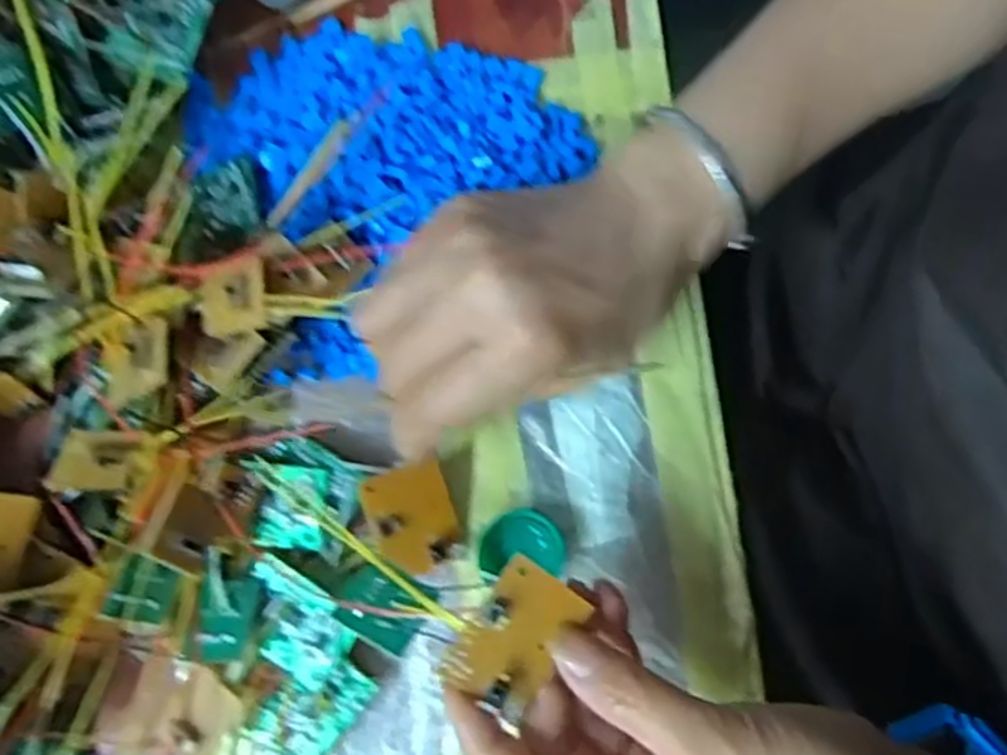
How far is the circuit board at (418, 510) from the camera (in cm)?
34.4
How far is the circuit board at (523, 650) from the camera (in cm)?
28.4
